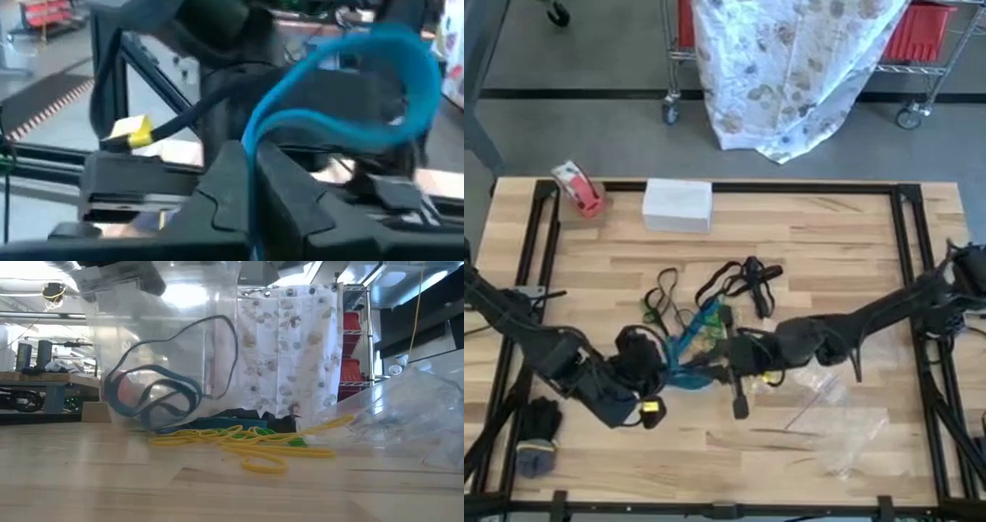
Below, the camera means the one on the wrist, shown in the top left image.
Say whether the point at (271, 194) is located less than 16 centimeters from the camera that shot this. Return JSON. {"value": true}
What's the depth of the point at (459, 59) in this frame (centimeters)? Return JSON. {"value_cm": 277.6}
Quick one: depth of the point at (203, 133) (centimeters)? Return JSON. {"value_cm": 19.9}
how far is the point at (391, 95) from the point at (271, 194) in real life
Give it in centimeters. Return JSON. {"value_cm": 10.3}
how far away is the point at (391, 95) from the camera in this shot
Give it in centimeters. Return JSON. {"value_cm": 15.9}
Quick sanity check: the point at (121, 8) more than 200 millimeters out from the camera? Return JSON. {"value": false}
